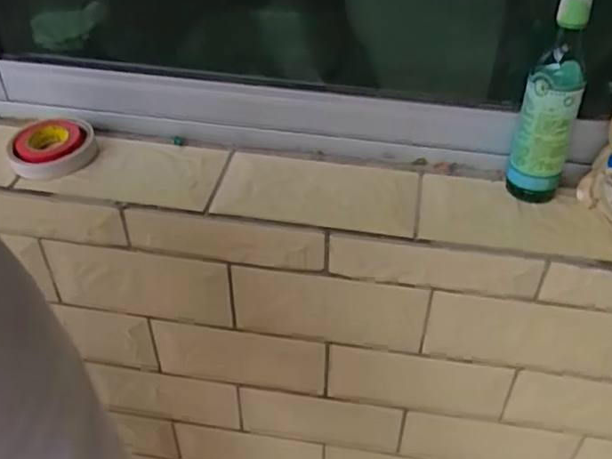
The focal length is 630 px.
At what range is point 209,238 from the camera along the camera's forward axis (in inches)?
24.00

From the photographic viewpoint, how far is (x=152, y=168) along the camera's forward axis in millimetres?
659

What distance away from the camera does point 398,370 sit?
69.4 centimetres

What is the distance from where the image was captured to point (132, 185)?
0.638m

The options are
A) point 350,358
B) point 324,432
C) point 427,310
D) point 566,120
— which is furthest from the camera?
point 324,432

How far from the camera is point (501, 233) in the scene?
1.906 feet

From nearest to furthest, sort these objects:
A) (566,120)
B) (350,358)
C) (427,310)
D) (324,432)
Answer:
1. (566,120)
2. (427,310)
3. (350,358)
4. (324,432)

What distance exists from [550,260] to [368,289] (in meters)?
0.173

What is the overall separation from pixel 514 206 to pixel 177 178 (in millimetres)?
342

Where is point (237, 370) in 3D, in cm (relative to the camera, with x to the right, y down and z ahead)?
(-8.1, 16.6, 74.8)

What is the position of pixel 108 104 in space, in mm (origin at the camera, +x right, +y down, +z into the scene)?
(-218, -138, 693)

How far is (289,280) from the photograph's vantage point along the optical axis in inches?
24.70

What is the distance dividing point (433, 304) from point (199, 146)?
298 mm

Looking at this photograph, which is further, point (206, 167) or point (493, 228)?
point (206, 167)

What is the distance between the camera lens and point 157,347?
2.436ft

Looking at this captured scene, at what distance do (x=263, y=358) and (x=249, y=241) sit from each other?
7.17 inches

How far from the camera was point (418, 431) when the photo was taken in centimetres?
76.8

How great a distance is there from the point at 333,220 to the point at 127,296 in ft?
0.827

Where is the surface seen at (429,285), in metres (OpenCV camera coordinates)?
(0.119, 0.054, 0.603)

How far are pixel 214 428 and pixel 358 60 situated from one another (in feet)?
2.682

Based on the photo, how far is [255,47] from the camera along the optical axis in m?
1.331

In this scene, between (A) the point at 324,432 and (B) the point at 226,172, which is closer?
(B) the point at 226,172

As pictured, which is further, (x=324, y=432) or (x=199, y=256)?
(x=324, y=432)
